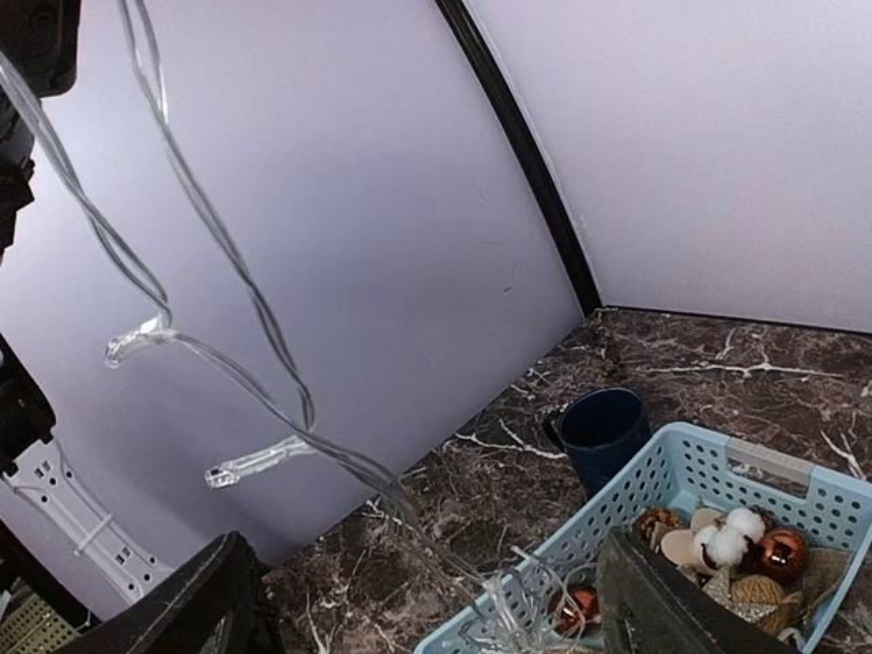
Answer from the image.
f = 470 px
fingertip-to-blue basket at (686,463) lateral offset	23.4 centimeters to the right
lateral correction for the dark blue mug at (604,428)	right
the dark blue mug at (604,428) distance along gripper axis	31.0 centimeters
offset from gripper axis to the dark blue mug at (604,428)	18.9 centimeters to the right; 20.8 centimeters down
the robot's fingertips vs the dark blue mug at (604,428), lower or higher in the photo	lower
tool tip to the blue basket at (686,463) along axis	21.3 centimeters
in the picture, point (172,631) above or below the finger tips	below
